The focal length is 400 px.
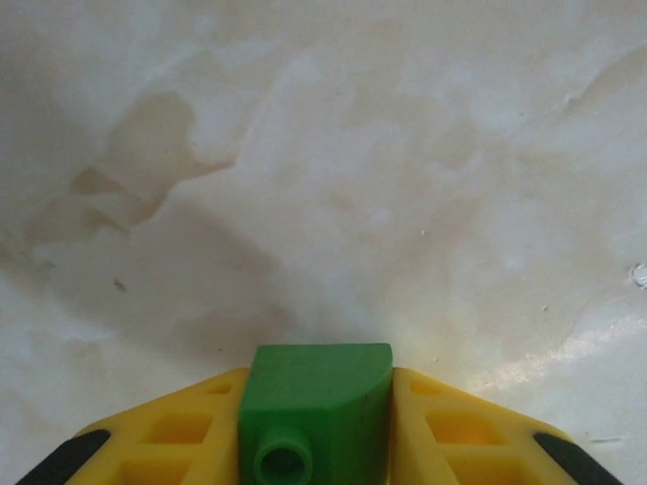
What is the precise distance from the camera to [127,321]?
0.109 meters

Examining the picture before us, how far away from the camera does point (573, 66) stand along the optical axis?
0.295 feet

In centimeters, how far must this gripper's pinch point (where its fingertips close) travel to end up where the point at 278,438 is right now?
2.7

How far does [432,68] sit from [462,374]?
76mm

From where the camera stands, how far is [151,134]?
10.3 cm

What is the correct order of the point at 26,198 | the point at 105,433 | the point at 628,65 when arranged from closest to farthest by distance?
1. the point at 105,433
2. the point at 628,65
3. the point at 26,198

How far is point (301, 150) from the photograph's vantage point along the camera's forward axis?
9.9 centimetres

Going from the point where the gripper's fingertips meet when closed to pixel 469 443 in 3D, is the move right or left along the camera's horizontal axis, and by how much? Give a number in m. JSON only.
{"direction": "right", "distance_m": 0.027}

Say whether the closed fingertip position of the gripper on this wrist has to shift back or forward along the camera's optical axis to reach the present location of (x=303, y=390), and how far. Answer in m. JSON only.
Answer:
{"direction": "back", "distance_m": 0.017}

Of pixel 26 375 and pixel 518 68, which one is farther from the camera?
pixel 26 375

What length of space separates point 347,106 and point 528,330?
2.79 inches

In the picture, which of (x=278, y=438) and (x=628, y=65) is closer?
(x=278, y=438)

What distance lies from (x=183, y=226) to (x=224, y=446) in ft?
0.197

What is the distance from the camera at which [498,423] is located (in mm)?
67

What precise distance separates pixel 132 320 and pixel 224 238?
35 mm

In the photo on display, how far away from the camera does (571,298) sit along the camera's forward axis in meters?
0.096

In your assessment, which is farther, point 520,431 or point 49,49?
point 49,49

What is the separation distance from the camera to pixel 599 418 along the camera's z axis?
0.098m

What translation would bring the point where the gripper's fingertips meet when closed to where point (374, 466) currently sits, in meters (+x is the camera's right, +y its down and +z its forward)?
(0.011, 0.010, -0.014)

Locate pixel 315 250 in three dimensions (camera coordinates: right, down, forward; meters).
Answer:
(0.000, 0.001, 0.101)

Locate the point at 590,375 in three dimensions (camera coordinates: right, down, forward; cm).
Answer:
(6.8, 3.2, 9.7)

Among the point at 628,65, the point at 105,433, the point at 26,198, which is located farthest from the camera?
the point at 26,198

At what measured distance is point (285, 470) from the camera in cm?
7.1

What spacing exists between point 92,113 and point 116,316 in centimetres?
5.5

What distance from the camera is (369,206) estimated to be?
9.9cm

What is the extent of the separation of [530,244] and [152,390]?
107 millimetres

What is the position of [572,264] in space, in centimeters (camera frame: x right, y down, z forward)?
(6.2, 0.4, 9.5)
